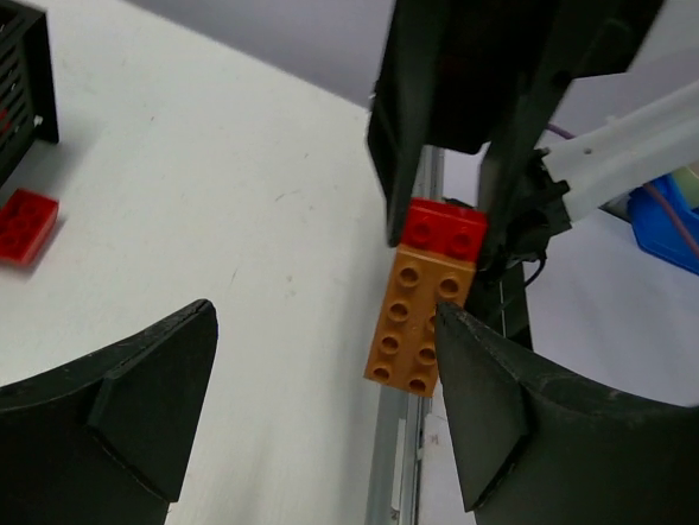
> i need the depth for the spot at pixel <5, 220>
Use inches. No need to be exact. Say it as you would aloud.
Fourteen inches.
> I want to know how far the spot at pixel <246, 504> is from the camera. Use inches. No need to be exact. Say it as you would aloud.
Thirteen inches.
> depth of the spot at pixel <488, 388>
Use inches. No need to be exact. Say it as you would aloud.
Four inches.
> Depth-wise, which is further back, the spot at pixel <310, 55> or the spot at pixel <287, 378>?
The spot at pixel <310, 55>.
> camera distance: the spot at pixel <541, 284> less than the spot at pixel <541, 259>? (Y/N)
N.
